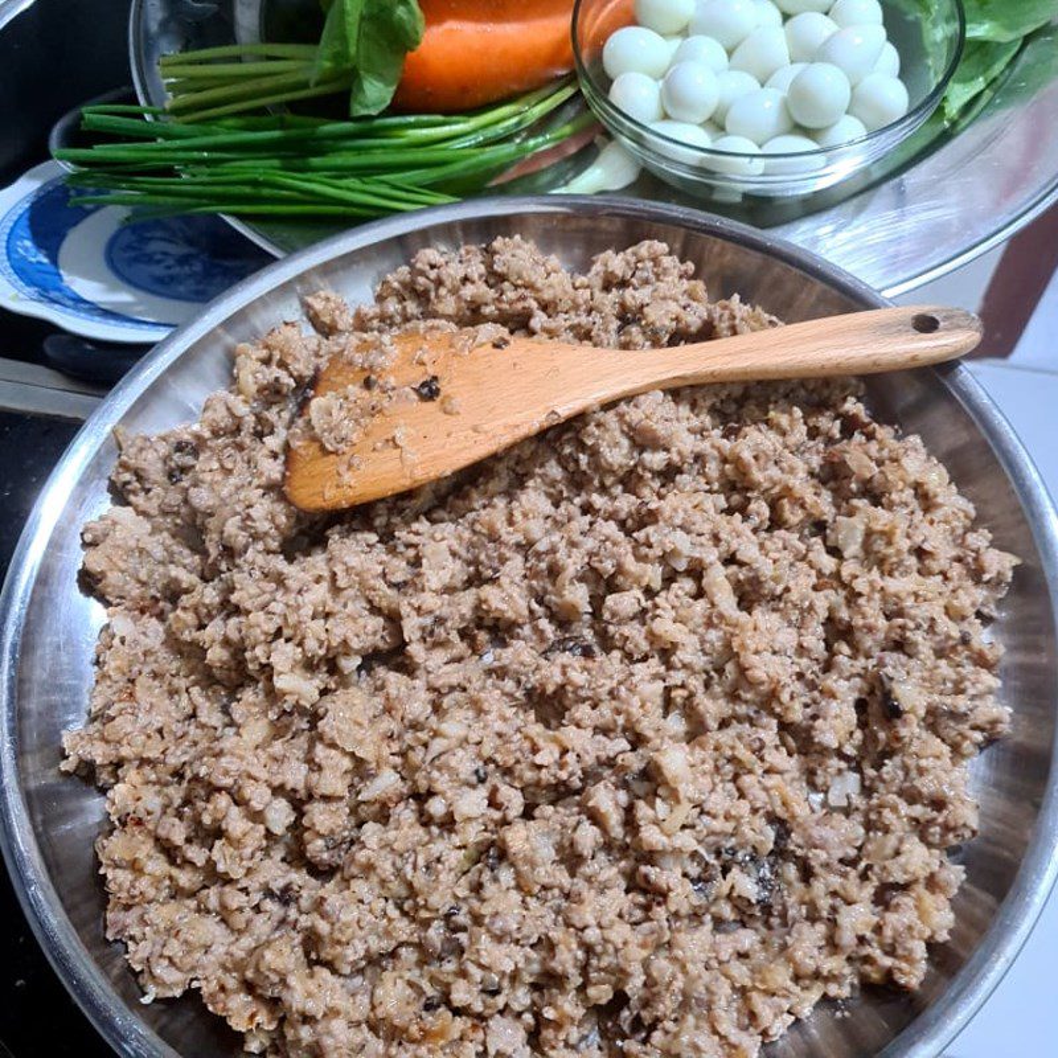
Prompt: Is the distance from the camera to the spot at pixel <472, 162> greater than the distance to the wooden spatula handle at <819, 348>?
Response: yes

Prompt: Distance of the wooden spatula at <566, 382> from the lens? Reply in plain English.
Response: About 23.8 inches from the camera.

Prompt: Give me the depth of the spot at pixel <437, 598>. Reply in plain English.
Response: Approximately 23.1 inches.

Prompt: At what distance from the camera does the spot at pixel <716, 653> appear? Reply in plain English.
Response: Estimated at 22.6 inches.

